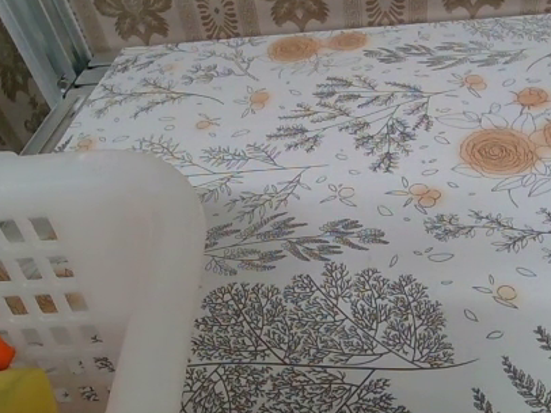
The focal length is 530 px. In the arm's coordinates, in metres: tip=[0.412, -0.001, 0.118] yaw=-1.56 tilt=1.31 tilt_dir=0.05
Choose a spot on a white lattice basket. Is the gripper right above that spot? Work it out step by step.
White lattice basket: at (69, 254)
Spot straight below the gripper: below the picture
Offset right in the picture ≈ -0.072 m
Offset up in the picture ≈ 0.054 m
Picture right, in the arm's axes = (cos(yaw), sin(yaw)) = (cos(-1.56), sin(-1.56)) = (0.011, -1.000)
Picture up, in the arm's axes = (-sin(yaw), cos(yaw)) = (1.000, 0.011)
Move = offset right × picture right + offset up × picture up = -0.072 × (0.011, -1.000) + 0.054 × (1.000, 0.011) = (0.053, 0.073) m
New position = tip + move = (0.412, -0.001) + (0.053, 0.073) = (0.465, 0.072) m
Distance to move = √(0.053² + 0.073²) = 0.090 m
Lined up (within 0.02 m)? 0.090 ≥ 0.02, so no
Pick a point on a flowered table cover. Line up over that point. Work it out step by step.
Flowered table cover: at (460, 211)
Spot straight below the gripper: below the picture
Offset right in the picture ≈ 0.062 m
Offset up in the picture ≈ 0.141 m
Picture right, in the arm's axes = (cos(yaw), sin(yaw)) = (cos(-1.56), sin(-1.56)) = (0.011, -1.000)
Picture up, in the arm's axes = (-sin(yaw), cos(yaw)) = (1.000, 0.011)
Move = offset right × picture right + offset up × picture up = 0.062 × (0.011, -1.000) + 0.141 × (1.000, 0.011) = (0.142, -0.060) m
New position = tip + move = (0.412, -0.001) + (0.142, -0.060) = (0.554, -0.061) m
Distance to move = √(0.142² + (-0.060)²) = 0.154 m
Lined up to begin with (within 0.02 m)? 0.154 ≥ 0.02, so no
